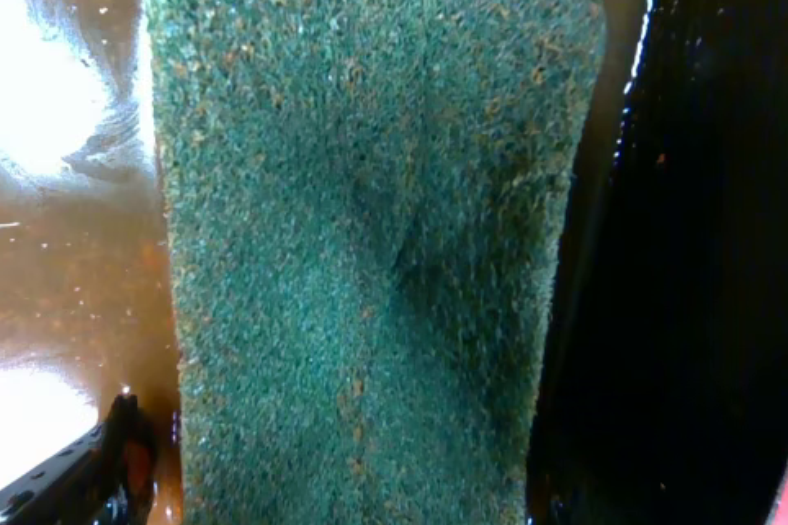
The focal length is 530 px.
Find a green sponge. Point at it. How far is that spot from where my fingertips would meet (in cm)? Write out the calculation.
Where the fingertips would meet: pixel (332, 434), depth: about 9.5 cm
Green sponge: pixel (370, 246), depth: about 9.6 cm
Ahead = object depth - fingertip depth = 9.6 - 9.5 = 0.1 cm
Right of the fingertips: about 0.7 cm
Down from the fingertips: about -3.4 cm
Total distance = sqrt(ahead^2 + right^2 + down^2) = sqrt(0.1^2 + 0.7^2 + (-3.4)^2) = 3.5 cm
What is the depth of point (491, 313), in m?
0.10
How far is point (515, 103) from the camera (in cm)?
9.2
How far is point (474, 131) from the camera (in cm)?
9.2
